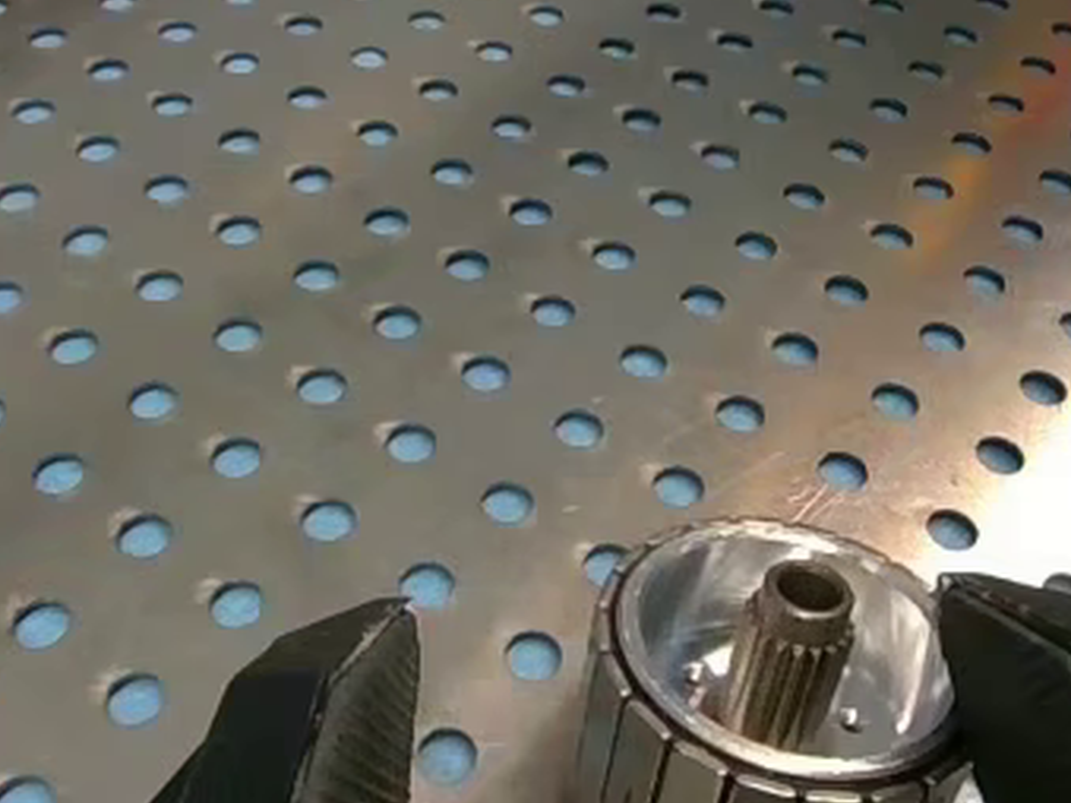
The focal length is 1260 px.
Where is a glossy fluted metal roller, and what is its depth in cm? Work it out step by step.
Pixel: (769, 769)
Endpoints: (585, 717), (956, 757)
Apparent span = √((956 - 585)² + (757 - 717)²) = 373 px
Physical span ≈ 3.4 cm
Distance from the camera = focal length × physical span / apparent span = 1260 × 3.4 / 373 = 11.5 cm
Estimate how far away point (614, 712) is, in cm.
11.5
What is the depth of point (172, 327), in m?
0.178
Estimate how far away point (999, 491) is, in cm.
16.8
